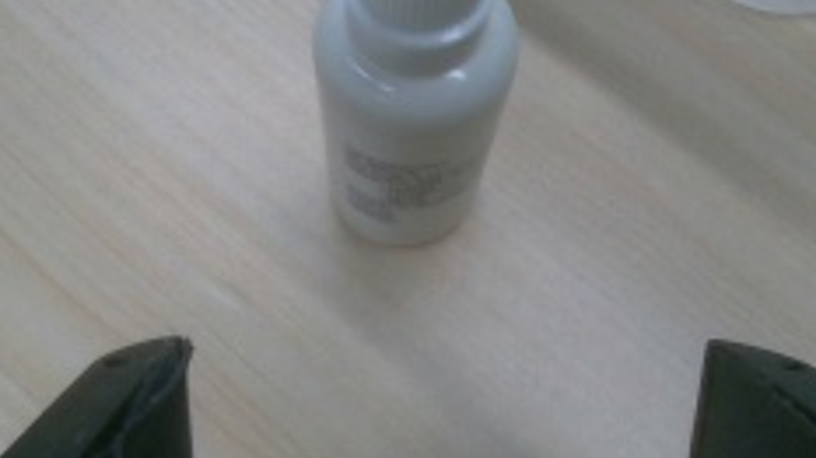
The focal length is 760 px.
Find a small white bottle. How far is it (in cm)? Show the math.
Location: (415, 78)
Edges: (320, 80), (509, 80)
Apparent span = 509 − 320 = 189 px
Real span ≈ 2.8 cm
Distance from the camera = focal length × real span ÷ apparent span = 760 × 2.8 ÷ 189 = 11.3 cm
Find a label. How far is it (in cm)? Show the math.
Location: (400, 180)
Edges: (349, 182), (464, 191)
Apparent span = √((464 − 349)² + (191 − 182)²) = 115 px
Real span ≈ 2.0 cm
Distance from the camera = focal length × real span ÷ apparent span = 760 × 2.0 ÷ 115 = 13.2 cm
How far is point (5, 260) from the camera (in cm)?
15.7
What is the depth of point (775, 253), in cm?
15.5
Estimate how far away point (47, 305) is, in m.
0.154
